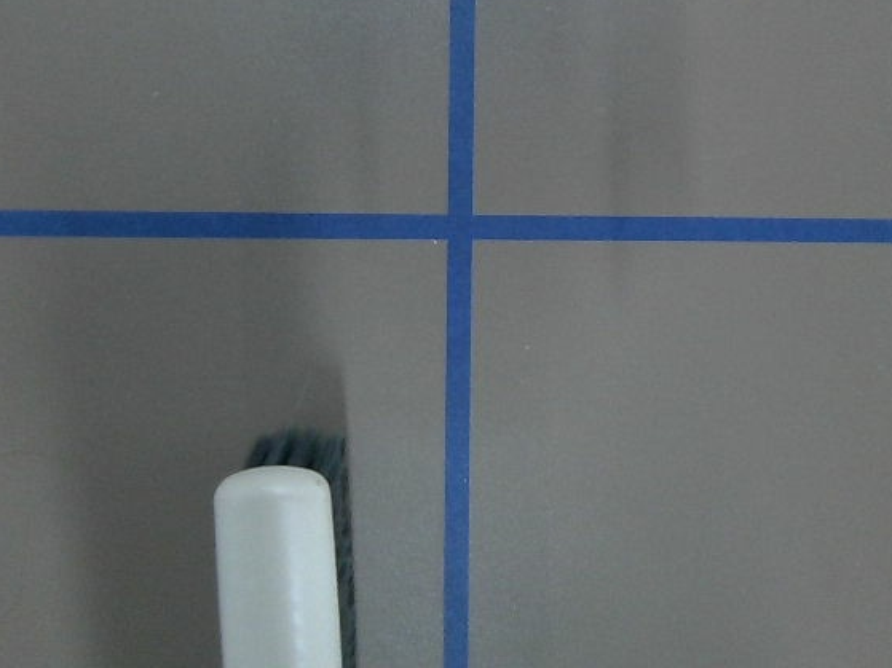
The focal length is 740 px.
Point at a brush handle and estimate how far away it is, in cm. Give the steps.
Location: (273, 509)
Endpoints: (217, 571), (335, 564)
Size in pixels = sqrt((335 - 217)^2 + (571 - 564)^2) = 118 px
Real size ≈ 3.7 cm
Depth = focal length * real size / size in pixels = 740 * 3.7 / 118 = 23.2 cm
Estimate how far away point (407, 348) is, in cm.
29.4
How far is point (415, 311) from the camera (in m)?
0.294
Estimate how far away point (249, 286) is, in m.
0.288
